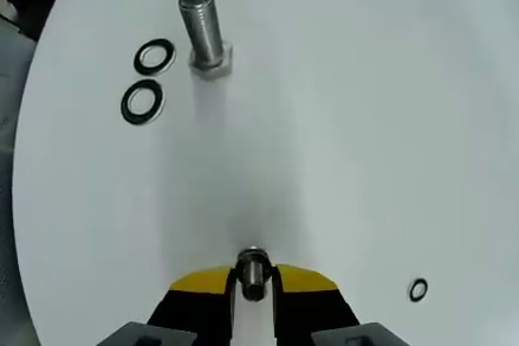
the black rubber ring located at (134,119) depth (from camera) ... 16.8 centimeters
